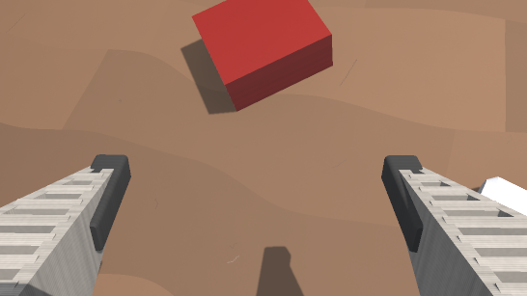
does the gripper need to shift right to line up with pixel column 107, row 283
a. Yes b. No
b

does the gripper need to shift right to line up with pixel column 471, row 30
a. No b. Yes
b

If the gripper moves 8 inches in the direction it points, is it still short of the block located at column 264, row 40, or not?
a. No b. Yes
a

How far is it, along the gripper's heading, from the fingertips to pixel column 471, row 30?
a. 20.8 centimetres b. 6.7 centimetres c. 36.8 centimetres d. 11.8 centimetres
d

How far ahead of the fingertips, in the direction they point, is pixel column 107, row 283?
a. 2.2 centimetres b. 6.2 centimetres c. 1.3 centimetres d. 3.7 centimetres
d

